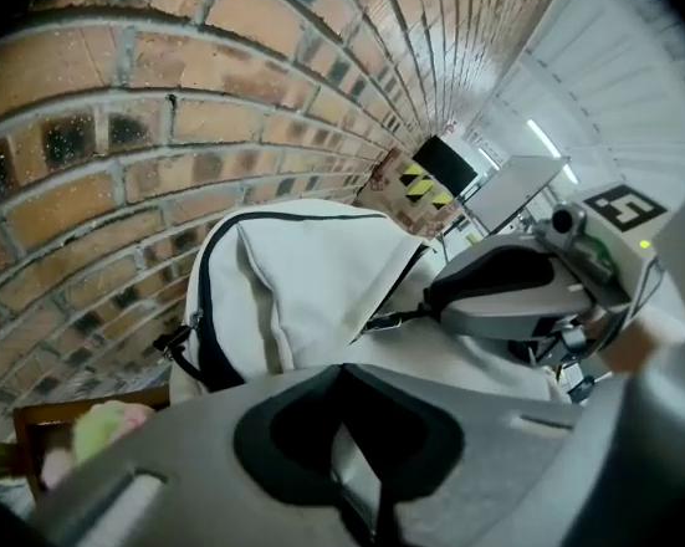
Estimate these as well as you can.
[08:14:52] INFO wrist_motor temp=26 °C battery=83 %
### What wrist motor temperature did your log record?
The log recorded a wrist motor temperature of 26 °C.

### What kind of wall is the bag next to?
The bag is next to a brick wall.

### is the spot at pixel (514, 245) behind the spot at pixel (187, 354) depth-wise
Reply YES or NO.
YES

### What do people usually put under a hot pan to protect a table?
A trivet or heatproof mat

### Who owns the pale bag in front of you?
Can't tell from the photo.

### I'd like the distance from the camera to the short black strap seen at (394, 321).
5.2 inches

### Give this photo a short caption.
Grippers working at a white zippered bag

